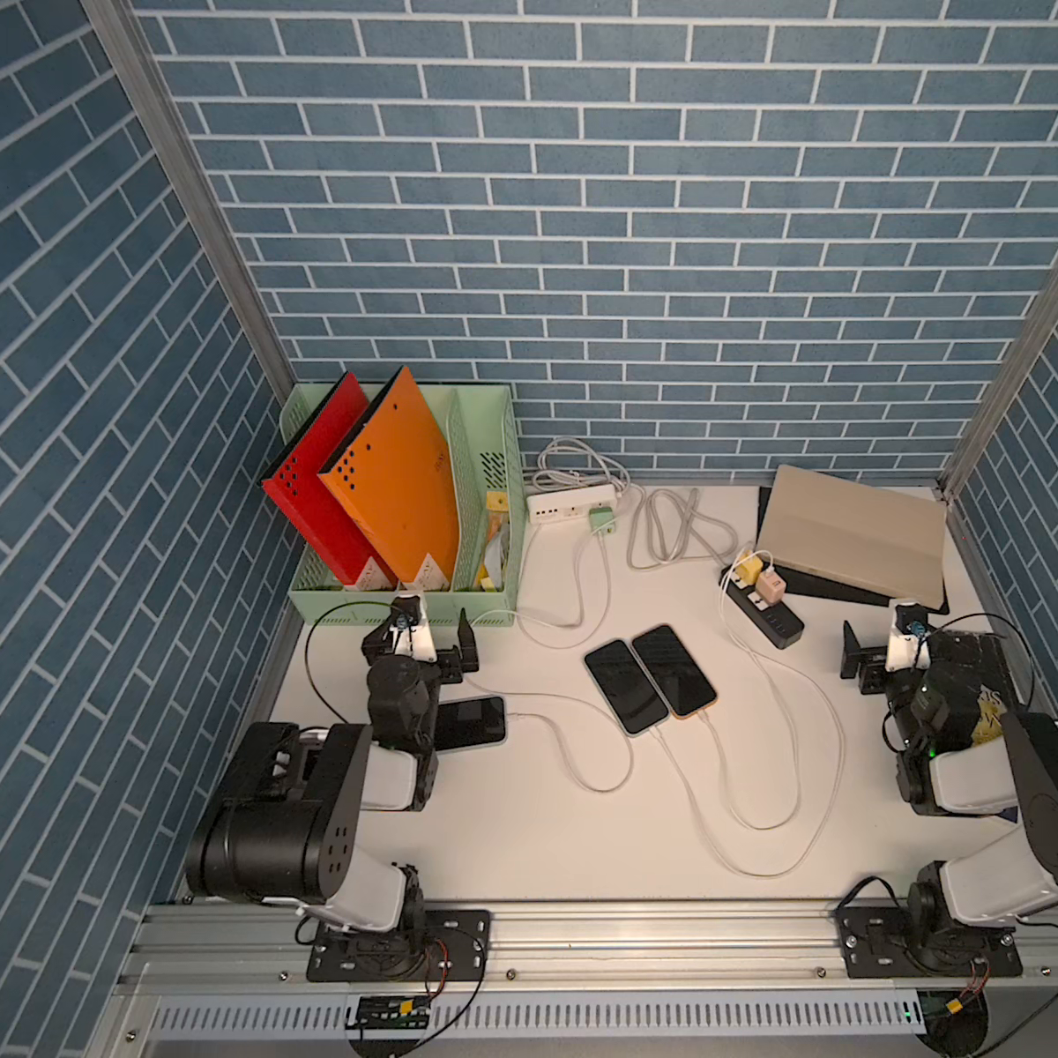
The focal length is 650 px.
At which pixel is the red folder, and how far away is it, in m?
(297, 481), 0.840 m
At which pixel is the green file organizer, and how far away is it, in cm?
(301, 405), 100.2 cm
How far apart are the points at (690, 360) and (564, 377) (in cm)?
21.2
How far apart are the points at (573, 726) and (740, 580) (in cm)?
35.5
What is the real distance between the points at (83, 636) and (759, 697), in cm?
83.5
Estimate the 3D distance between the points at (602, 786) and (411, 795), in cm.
28.1
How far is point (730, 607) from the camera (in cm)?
107.5
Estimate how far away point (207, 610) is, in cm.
90.0
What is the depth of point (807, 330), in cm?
102.2
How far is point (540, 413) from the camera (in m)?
1.148
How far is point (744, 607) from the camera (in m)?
1.051
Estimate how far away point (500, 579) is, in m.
1.065
